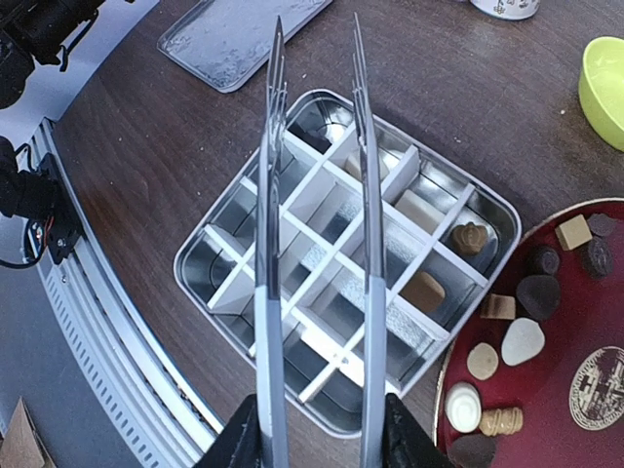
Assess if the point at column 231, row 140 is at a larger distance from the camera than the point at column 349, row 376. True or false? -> True
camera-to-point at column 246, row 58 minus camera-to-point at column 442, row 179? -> 10.1 cm
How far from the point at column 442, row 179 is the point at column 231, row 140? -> 20.0 cm
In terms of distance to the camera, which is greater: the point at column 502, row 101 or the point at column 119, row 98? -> The point at column 119, row 98
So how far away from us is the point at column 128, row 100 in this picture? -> 37.5 cm
